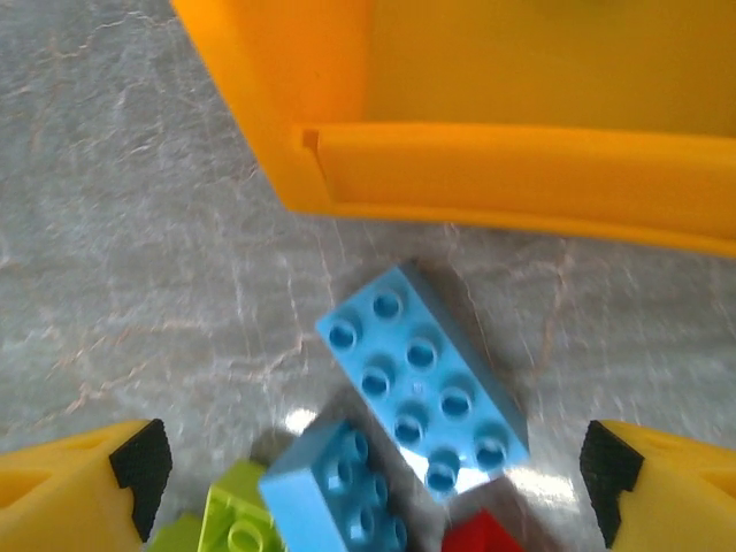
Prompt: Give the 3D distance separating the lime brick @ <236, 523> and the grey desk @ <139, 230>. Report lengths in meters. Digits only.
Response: 0.111

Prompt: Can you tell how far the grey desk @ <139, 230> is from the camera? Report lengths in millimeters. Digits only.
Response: 170

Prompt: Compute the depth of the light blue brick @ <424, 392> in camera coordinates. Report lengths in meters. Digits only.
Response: 0.126

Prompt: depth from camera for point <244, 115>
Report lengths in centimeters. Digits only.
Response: 9.1

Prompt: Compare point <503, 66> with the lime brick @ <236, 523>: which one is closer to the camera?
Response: point <503, 66>

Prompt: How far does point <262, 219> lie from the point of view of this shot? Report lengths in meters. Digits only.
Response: 0.154

